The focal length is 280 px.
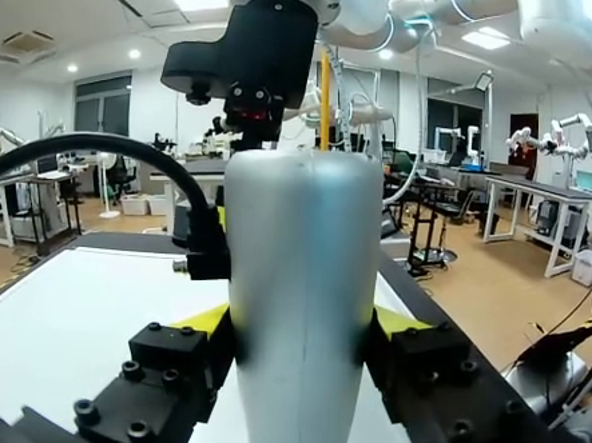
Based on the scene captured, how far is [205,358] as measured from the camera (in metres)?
0.078

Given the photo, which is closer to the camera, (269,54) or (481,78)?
(269,54)

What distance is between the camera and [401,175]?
2.162 m

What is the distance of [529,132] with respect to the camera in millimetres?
2394

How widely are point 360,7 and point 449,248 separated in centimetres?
283.8

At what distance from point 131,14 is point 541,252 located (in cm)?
563.4

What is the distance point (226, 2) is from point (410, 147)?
161.61 inches

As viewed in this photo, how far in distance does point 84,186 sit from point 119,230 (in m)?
2.855

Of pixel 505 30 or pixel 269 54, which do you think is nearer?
pixel 269 54

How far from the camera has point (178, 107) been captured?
4.584 meters

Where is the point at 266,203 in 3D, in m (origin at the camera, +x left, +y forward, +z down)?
(0.008, 0.080, -0.005)

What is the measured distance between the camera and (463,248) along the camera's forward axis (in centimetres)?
257.5

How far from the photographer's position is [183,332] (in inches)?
3.19

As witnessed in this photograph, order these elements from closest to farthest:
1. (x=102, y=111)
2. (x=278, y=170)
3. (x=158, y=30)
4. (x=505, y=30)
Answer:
(x=278, y=170) → (x=505, y=30) → (x=158, y=30) → (x=102, y=111)

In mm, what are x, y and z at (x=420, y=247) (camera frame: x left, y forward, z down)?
(-1145, 2430, 250)

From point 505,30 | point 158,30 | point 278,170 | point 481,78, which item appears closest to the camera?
point 278,170

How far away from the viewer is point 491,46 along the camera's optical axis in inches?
106.12

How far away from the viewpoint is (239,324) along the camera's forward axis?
94 mm

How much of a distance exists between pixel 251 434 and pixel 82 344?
0.768 feet

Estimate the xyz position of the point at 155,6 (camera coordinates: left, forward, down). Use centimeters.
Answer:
(165.4, 224.5, -246.1)

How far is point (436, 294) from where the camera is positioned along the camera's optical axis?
1.759m

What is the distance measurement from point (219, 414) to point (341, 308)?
0.168 m

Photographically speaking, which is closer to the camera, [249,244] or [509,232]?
[249,244]
